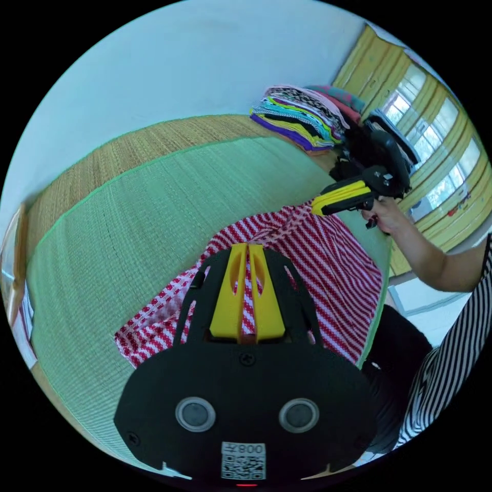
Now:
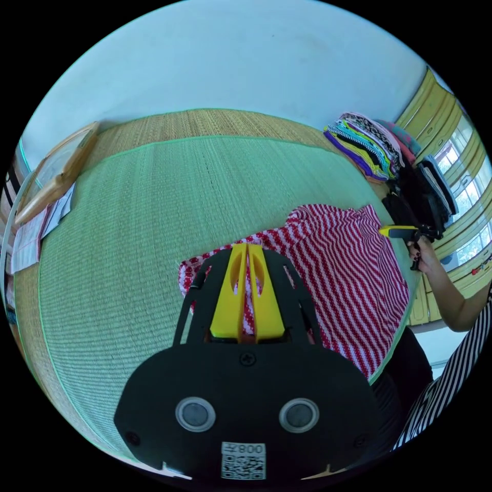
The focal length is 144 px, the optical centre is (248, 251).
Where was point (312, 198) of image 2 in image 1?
[231, 215]
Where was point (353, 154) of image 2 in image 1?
[286, 131]
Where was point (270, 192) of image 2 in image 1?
[175, 233]
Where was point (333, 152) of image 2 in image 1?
[263, 136]
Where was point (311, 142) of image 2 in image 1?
[233, 135]
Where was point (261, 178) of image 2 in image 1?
[164, 217]
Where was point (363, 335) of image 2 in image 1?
hidden
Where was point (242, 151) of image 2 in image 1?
[142, 187]
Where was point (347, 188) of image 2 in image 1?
[282, 177]
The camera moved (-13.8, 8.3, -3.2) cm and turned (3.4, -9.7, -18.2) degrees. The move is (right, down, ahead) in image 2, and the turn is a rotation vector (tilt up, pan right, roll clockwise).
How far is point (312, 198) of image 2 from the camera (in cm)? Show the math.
Same point in image 1: (231, 215)
Lens distortion: too large to triangulate
Depth by eye: about 36.1 cm
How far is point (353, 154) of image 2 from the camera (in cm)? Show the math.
Same point in image 1: (286, 131)
Lens distortion: too large to triangulate
Depth by eye: about 59.6 cm
